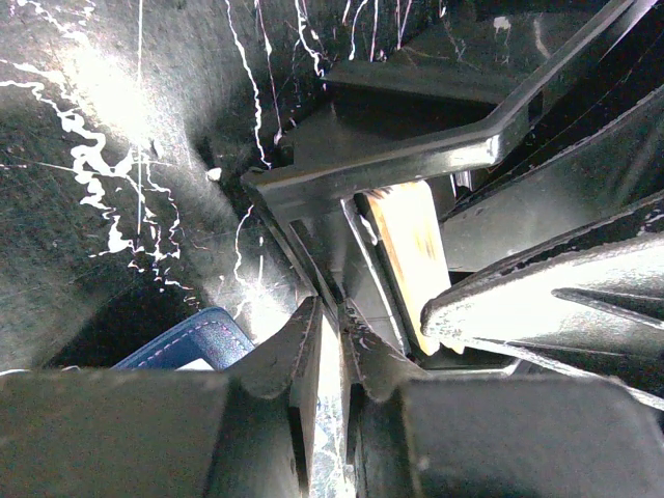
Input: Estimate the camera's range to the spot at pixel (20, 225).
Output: roughly 4.1 inches
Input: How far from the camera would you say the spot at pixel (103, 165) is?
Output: roughly 4.4 inches
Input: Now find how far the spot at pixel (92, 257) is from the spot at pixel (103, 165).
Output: roughly 1.1 inches
